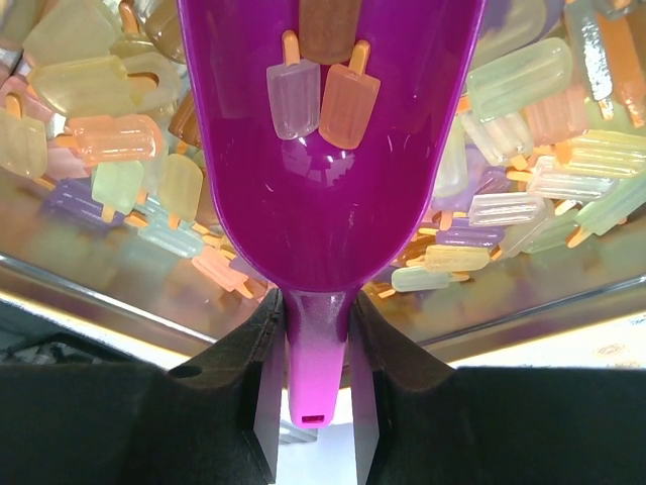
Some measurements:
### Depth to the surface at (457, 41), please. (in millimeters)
82 mm

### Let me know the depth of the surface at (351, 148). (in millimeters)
116 mm

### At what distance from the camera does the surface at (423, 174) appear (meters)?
0.104 m

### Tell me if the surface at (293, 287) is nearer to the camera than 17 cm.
yes

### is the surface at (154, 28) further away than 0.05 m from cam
yes

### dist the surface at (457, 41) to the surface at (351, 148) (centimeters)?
4.2 cm

